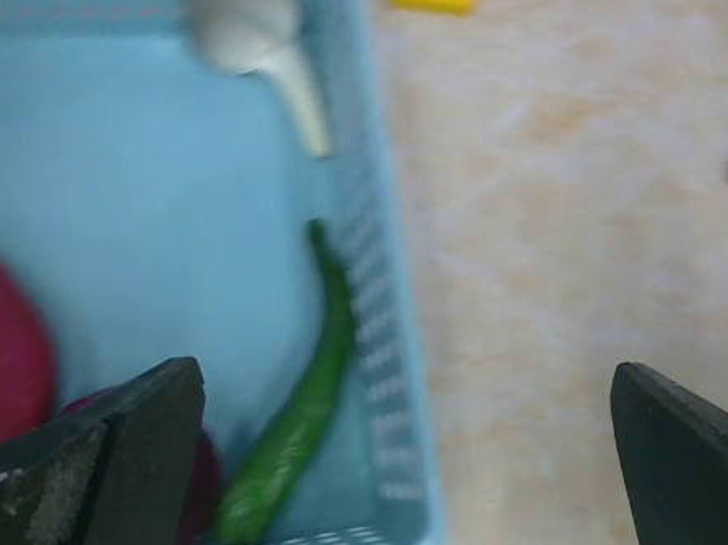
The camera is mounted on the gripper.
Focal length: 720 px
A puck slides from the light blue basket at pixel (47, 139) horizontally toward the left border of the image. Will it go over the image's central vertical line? No
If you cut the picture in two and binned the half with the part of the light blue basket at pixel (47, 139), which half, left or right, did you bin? Left
